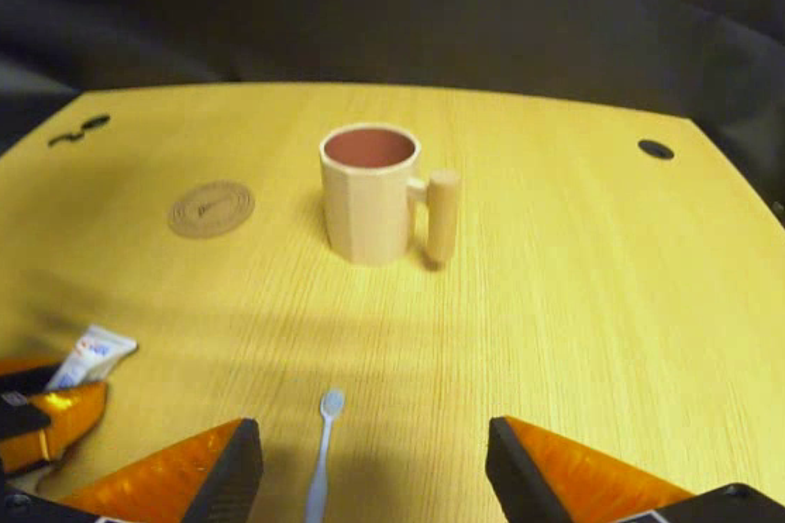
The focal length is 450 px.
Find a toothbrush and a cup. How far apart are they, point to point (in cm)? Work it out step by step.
Toothbrush: pixel (330, 398), depth ≈ 27.3 cm
Cup: pixel (374, 189), depth ≈ 32.6 cm
Gap in the image plane ≈ 15.9 cm
Depth gap = 32.6 - 27.3 = 5.3 cm
Straight-line distance = √(gap in the image plane² + depth gap²) = √(15.9² + 5.3²) = 16.8 cm
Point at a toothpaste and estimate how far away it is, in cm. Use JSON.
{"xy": [99, 348], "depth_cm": 29.0}
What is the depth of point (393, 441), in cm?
24.7
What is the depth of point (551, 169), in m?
0.482
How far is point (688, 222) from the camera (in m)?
0.402
